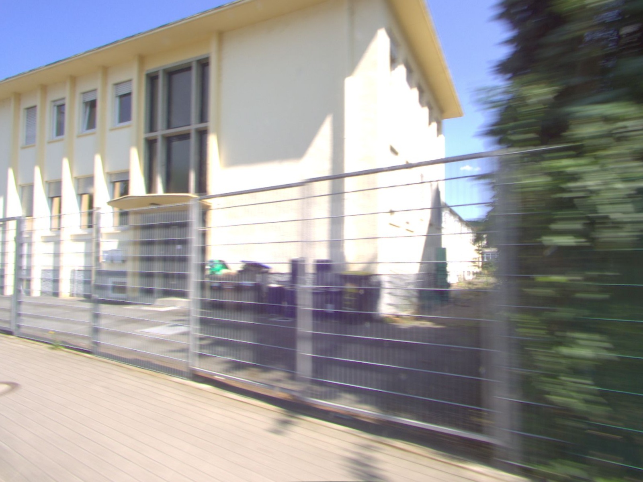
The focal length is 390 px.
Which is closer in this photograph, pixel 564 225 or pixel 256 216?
pixel 564 225

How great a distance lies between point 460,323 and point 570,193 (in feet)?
21.0

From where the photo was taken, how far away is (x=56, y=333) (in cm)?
620

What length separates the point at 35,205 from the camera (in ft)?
47.1

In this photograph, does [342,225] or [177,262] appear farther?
[177,262]

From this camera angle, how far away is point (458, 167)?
2826 millimetres

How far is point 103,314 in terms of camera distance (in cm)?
575

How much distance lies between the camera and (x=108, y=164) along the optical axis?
1271 cm

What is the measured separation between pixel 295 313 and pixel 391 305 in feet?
7.34

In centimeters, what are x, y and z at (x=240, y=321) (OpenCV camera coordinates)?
(-169, 163, 834)

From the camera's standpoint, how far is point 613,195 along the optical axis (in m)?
2.34

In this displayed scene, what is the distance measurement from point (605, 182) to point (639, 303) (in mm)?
711

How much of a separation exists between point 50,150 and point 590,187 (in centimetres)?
1639

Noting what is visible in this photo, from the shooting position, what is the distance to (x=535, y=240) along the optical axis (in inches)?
128

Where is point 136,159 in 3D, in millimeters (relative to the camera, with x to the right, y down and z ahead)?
(-5458, -2317, 11894)

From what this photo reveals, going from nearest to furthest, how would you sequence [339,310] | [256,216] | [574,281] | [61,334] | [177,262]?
[574,281]
[61,334]
[339,310]
[256,216]
[177,262]

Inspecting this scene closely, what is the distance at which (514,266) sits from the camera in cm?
263

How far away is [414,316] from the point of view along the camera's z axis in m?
9.09

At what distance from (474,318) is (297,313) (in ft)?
13.6

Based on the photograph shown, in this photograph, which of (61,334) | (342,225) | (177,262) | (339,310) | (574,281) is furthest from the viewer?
(177,262)

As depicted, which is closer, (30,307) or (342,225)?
(30,307)

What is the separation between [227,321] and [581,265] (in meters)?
7.03

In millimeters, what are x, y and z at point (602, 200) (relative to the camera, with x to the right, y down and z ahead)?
(1720, -237, 2365)
